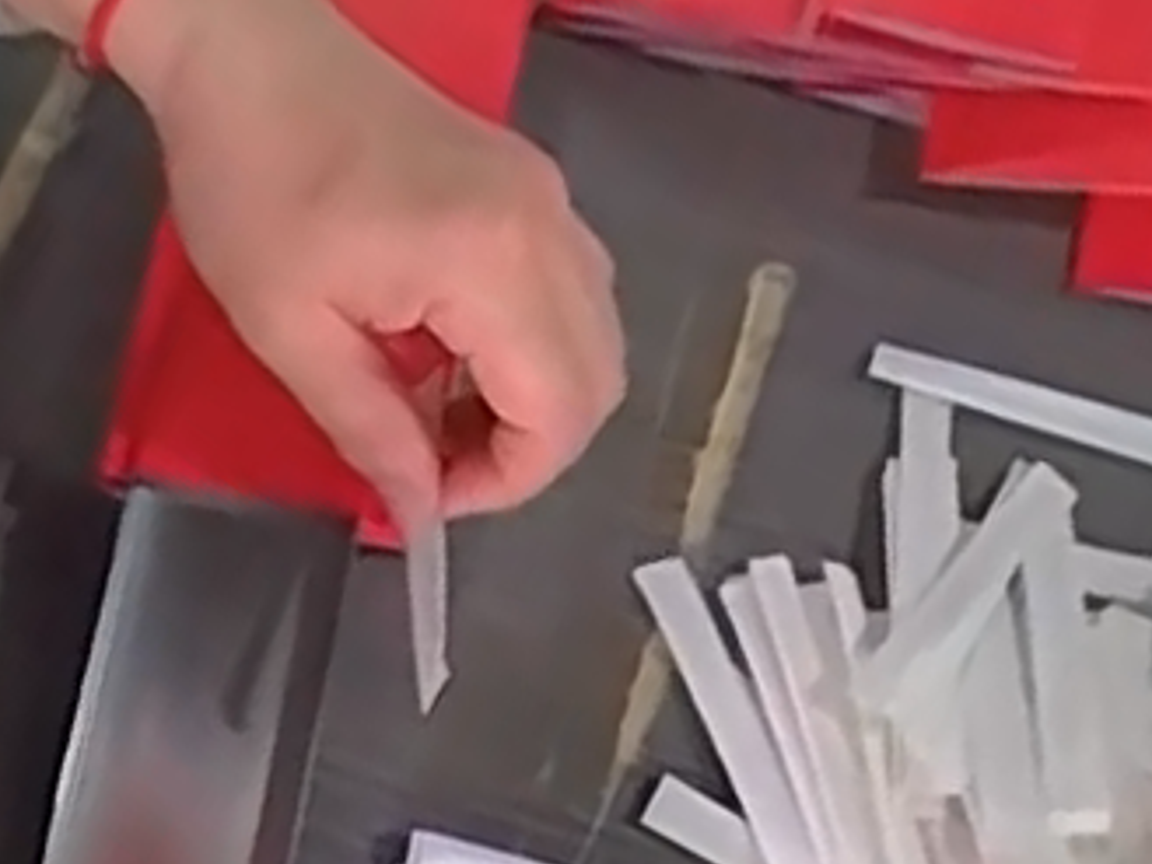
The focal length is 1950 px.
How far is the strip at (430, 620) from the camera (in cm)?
40.8
